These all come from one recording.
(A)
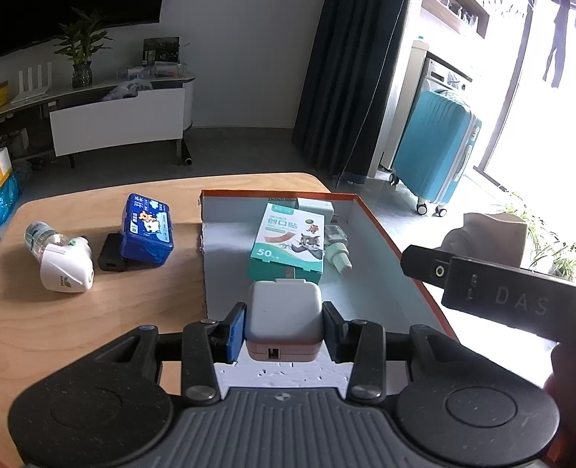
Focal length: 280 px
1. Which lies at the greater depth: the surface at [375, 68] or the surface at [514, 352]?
The surface at [375, 68], I'd say.
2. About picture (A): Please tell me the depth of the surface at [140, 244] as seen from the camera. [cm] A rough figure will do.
27 centimeters from the camera.
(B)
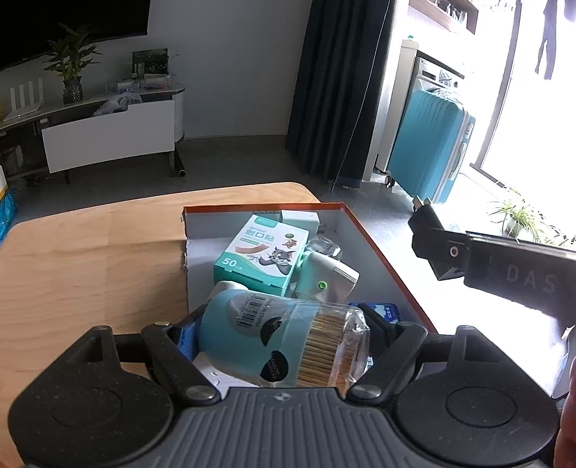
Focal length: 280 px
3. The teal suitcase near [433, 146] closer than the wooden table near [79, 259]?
No
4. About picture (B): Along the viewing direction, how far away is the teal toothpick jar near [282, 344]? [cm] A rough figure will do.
10 centimeters.
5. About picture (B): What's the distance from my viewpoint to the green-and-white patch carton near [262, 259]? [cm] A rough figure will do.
The depth is 26 centimeters.
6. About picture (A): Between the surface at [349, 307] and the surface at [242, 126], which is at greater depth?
The surface at [242, 126] is further away.
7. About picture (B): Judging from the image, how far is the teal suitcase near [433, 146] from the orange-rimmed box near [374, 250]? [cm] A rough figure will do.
Around 111 centimeters, point to point.
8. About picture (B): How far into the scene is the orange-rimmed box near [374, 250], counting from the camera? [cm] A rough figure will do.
About 33 centimeters from the camera.
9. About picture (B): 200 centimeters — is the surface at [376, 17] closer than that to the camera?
Yes
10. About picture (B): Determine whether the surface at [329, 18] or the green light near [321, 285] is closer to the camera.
the green light near [321, 285]
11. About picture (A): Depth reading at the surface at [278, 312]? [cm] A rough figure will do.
Maybe 13 centimeters.
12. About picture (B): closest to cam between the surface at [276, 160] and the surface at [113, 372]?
The surface at [113, 372] is in front.
